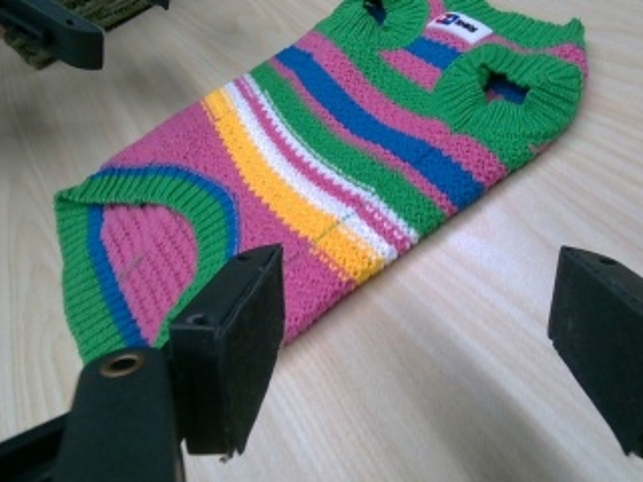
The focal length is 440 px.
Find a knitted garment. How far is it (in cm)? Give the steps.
Pixel: (326, 157)
Endpoints: (74, 334), (538, 22)
Span in the image = √((538 - 74)² + (334 - 22)²) = 559 px
Actual span ≈ 25.8 cm
Distance from the camera = focal length · actual span / span in the image = 440 · 25.8 / 559 = 20.3 cm
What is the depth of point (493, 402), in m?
0.14
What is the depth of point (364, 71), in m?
0.23
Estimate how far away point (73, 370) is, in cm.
18.2
